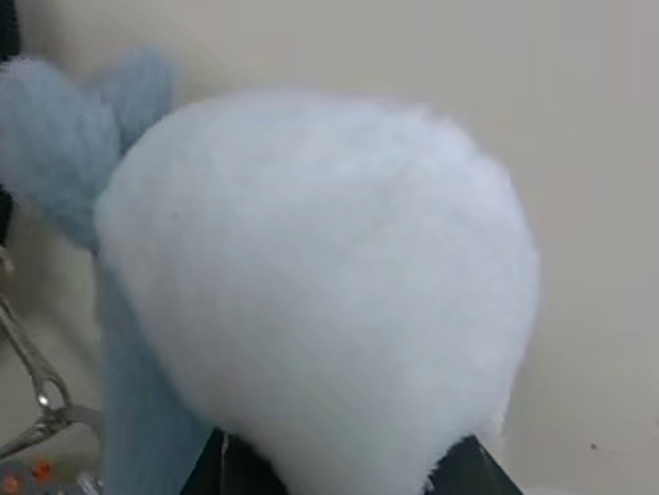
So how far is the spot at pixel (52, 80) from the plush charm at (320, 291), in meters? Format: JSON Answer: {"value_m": 0.050}
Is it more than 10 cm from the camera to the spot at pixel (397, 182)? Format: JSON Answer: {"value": false}
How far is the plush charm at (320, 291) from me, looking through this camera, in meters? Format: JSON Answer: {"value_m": 0.070}
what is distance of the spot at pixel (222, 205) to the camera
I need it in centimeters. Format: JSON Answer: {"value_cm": 7.5}
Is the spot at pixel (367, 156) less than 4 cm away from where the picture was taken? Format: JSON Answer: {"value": false}
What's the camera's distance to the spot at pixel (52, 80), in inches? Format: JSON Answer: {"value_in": 3.9}
